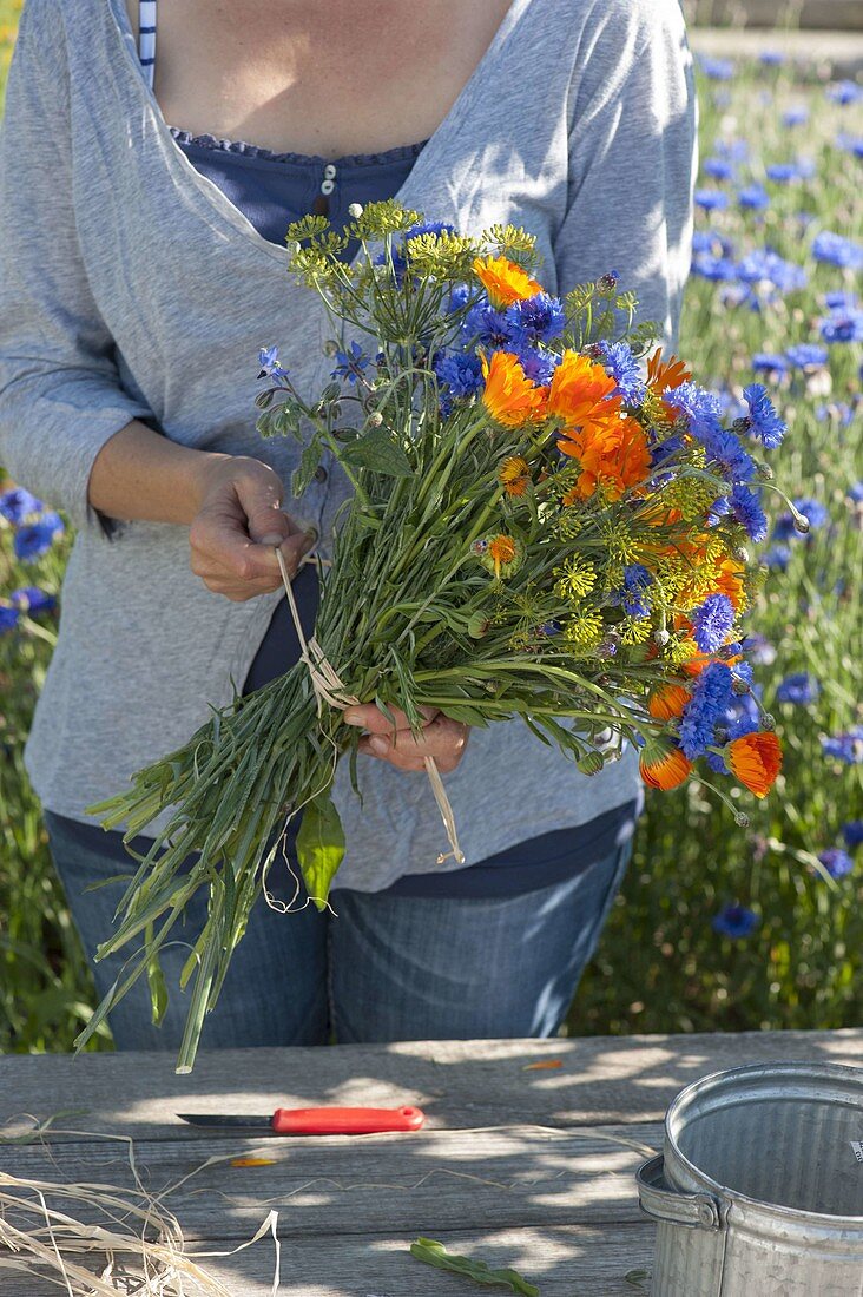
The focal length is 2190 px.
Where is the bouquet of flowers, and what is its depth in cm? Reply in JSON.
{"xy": [474, 565], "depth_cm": 130.1}
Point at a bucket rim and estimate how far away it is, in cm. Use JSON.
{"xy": [736, 1193], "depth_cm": 115.1}
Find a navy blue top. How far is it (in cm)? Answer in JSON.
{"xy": [271, 215], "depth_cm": 154.5}
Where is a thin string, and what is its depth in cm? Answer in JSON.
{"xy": [346, 699], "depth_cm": 135.6}
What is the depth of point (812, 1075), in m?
1.269
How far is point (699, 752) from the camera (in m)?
1.251
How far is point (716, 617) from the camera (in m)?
1.238
